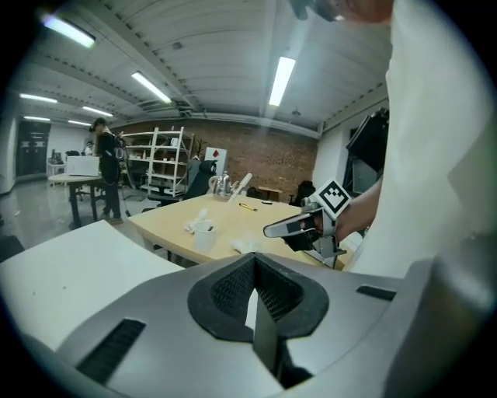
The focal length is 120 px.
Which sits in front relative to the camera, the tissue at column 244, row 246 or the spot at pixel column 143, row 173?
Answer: tissue at column 244, row 246
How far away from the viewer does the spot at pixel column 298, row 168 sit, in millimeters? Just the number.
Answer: 3299
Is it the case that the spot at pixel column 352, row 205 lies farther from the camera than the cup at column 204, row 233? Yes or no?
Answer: no
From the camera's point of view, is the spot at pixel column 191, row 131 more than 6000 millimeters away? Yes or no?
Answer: no
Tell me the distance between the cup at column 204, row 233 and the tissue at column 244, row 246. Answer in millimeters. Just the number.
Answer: 146
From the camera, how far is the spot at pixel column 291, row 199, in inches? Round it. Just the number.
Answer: 132
